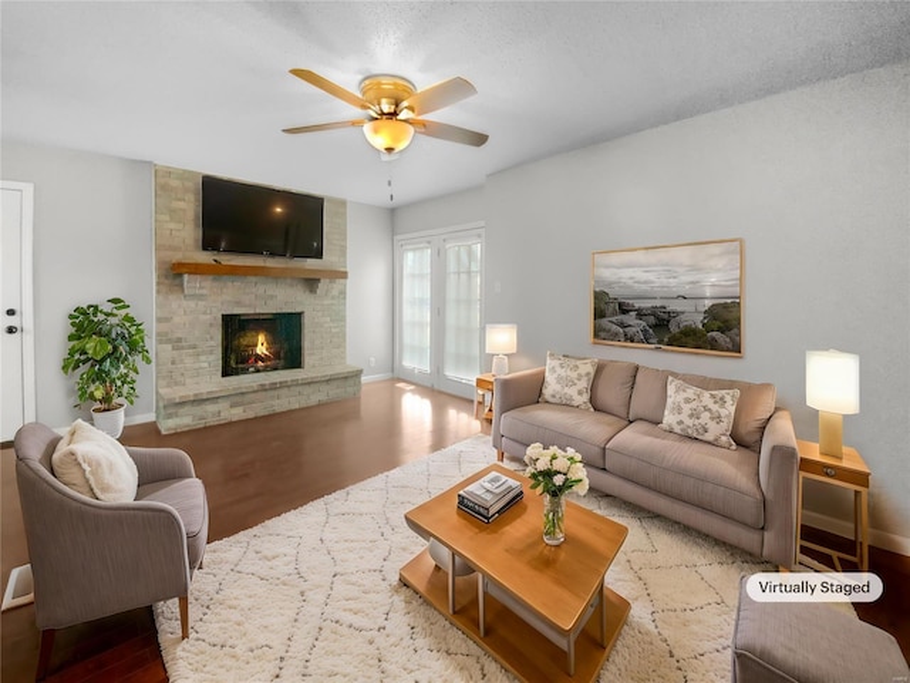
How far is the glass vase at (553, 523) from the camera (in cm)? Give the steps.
Edges: (554, 496), (553, 546)
Physical span ≈ 20.7 cm
Span in pixels = √((554 - 553)² + (546 - 496)²) = 50 px
Focal length ≈ 400 px
Depth = focal length · physical span / span in pixels = 400 · 20.7 / 50 = 165.6 cm
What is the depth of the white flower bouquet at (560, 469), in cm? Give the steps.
Edges: (524, 471), (586, 471)
Physical span ≈ 25.3 cm
Span in pixels = 586 - 524 = 62 px
Depth = focal length · physical span / span in pixels = 400 · 25.3 / 62 = 163.2 cm
